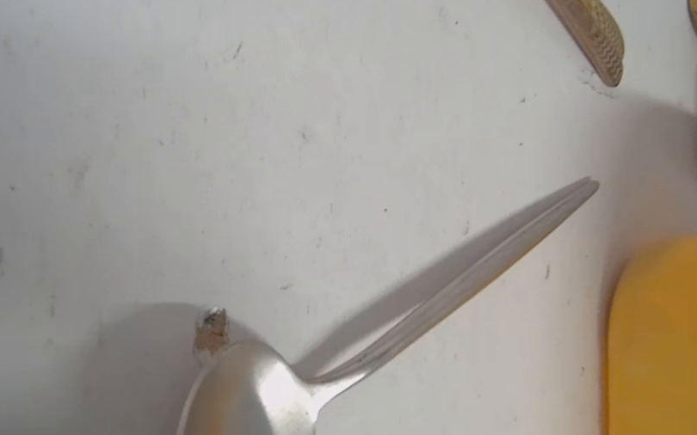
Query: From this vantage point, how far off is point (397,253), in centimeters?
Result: About 17.3 centimeters from the camera.
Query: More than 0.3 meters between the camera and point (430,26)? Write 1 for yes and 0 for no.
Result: 0
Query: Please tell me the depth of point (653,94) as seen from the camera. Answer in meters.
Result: 0.317 meters or so.
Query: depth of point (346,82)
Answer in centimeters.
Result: Its depth is about 16.2 centimeters.
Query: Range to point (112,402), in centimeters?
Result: Approximately 10.8 centimeters.
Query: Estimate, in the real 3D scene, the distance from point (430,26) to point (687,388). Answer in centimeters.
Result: Around 15.9 centimeters.
